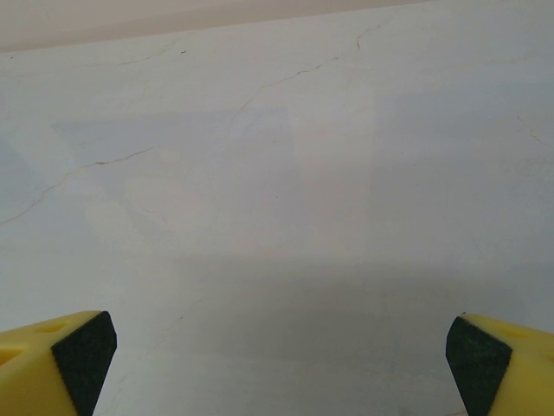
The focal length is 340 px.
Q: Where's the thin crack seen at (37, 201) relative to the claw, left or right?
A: Easy: left.
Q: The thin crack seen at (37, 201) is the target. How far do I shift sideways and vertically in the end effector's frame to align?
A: Shift 18.6 centimetres to the left and 4.0 centimetres down.
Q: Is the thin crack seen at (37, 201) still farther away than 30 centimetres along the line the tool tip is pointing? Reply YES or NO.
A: NO
